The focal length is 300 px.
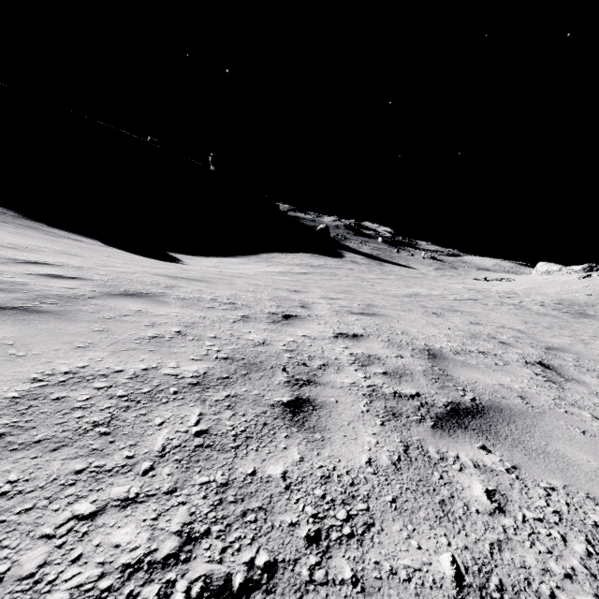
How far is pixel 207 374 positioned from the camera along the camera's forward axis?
2152mm

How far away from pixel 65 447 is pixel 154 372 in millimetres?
792

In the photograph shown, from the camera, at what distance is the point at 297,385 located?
2.31 m

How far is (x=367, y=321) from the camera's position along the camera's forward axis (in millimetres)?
5566

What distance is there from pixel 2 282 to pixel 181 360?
2685mm

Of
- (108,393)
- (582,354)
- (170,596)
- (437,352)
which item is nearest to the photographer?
(170,596)

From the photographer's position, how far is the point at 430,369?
134 inches

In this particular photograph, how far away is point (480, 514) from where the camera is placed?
4.49 feet

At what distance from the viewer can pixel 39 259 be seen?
519 cm

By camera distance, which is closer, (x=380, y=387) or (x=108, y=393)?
(x=108, y=393)

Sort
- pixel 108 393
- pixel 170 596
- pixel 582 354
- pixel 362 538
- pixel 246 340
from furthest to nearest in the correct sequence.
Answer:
pixel 582 354 → pixel 246 340 → pixel 108 393 → pixel 362 538 → pixel 170 596

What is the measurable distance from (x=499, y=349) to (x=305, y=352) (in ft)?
13.7

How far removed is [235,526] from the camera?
3.51 ft

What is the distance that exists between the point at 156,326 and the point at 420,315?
665cm

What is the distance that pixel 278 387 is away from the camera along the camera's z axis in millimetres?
2199

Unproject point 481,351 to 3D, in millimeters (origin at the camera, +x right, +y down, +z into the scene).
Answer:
(2980, 850, 4902)

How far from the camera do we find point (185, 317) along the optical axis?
3441 mm

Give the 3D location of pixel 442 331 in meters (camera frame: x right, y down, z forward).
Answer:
(2.87, 0.65, 6.03)

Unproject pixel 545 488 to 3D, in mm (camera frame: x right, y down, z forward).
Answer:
(1358, 1042, 1655)

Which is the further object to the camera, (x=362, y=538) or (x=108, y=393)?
(x=108, y=393)

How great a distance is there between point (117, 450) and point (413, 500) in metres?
1.34

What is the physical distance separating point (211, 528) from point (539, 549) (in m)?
1.34

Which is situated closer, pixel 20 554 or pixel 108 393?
pixel 20 554
